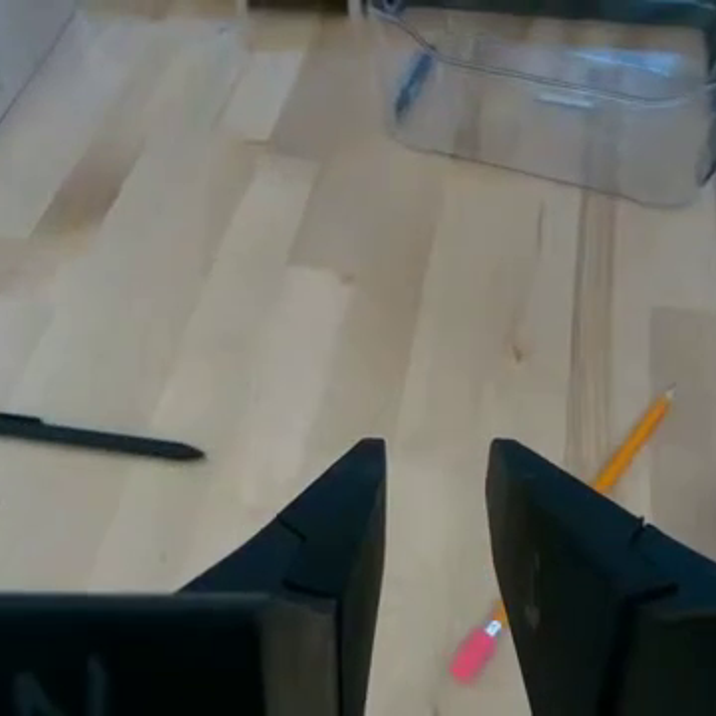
[INFO] the black pen at (4, 424) approach-axis distance ahead of gripper: 24.2 centimetres
[INFO] the black pen at (4, 424) left/right of gripper: left
